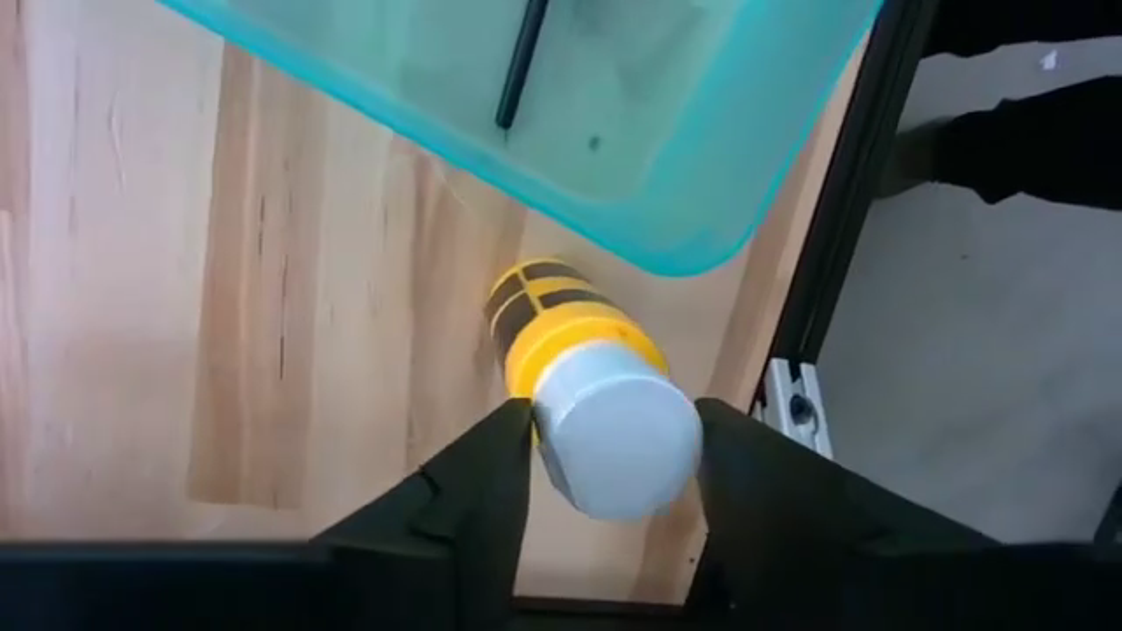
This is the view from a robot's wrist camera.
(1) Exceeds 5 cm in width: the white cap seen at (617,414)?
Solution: Nope
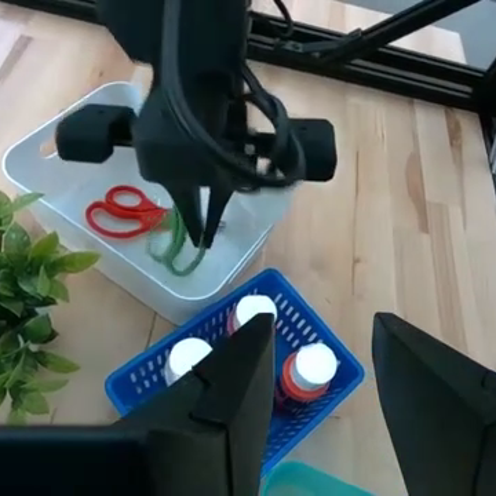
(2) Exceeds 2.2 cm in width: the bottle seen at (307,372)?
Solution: Yep
